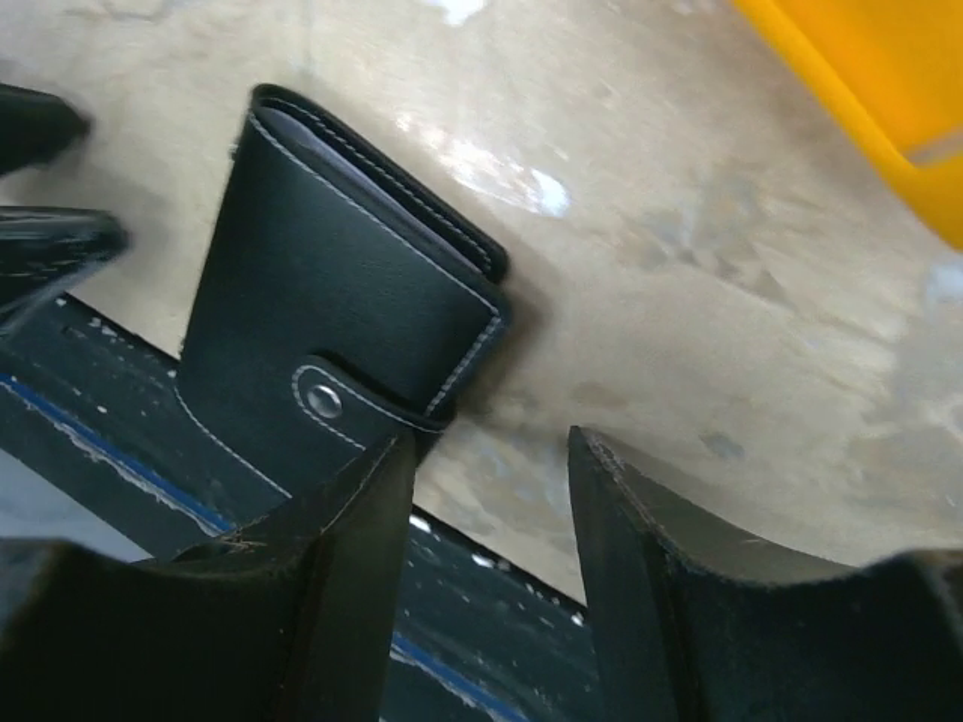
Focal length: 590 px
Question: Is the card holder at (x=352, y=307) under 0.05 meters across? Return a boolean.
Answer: false

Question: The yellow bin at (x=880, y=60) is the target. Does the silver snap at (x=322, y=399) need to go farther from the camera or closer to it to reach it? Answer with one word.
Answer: closer

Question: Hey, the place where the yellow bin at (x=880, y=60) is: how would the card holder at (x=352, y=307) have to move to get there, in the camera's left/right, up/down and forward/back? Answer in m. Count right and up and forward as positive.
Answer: (0.077, 0.021, -0.072)

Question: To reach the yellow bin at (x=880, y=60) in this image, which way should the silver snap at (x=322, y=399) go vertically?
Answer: up

